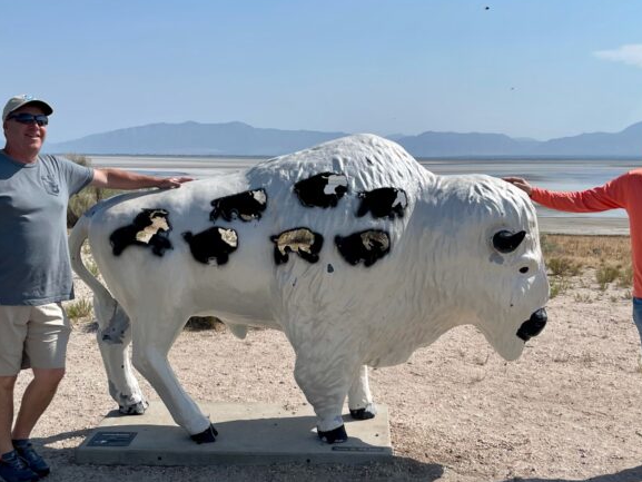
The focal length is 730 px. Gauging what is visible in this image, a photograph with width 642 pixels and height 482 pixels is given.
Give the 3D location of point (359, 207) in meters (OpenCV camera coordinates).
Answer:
(0.22, -0.18, 4.03)

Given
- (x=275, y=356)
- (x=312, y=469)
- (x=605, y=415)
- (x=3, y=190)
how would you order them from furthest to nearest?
(x=275, y=356), (x=605, y=415), (x=312, y=469), (x=3, y=190)

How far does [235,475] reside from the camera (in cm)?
426

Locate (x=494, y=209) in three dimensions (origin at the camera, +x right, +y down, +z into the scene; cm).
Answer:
(95, -17, 395)

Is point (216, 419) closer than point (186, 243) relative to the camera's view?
No

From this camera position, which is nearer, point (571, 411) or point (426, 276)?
point (426, 276)

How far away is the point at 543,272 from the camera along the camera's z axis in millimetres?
4037

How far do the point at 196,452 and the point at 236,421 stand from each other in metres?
0.55

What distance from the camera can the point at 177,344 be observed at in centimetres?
734

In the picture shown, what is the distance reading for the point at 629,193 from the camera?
419 centimetres

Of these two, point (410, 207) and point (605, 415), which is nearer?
point (410, 207)

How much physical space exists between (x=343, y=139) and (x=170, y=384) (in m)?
1.76

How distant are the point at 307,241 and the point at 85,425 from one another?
2.30 m

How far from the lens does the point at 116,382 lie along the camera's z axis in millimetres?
4840

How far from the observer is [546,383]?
6.05 m

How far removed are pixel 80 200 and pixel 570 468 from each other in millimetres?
12615

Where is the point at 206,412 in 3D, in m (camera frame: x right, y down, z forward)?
(-0.79, 1.18, 5.04)

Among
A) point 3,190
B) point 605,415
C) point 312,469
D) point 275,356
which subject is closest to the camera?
point 3,190

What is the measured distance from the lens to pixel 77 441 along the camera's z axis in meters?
4.86

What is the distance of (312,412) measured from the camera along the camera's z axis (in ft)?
16.7

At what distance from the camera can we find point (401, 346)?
426cm

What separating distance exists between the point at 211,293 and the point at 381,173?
1.19m

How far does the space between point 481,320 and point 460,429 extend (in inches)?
51.7
